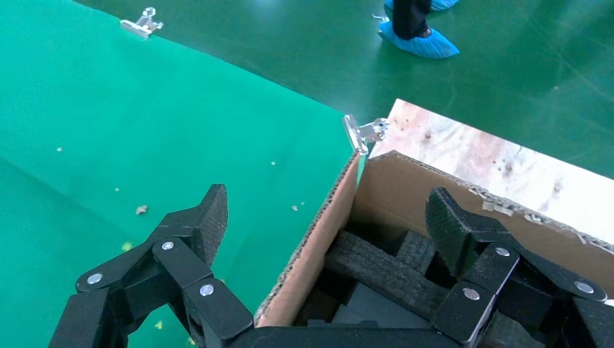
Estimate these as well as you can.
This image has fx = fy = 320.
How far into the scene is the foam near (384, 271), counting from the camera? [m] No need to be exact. 0.39 metres.
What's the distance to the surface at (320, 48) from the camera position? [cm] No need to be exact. Approximately 58 centimetres.
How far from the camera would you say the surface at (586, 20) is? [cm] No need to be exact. Roughly 57 centimetres from the viewpoint.
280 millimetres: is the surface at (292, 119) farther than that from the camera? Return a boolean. True
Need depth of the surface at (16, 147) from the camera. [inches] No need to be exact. I'd say 22 inches.
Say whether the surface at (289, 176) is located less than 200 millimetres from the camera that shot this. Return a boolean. False
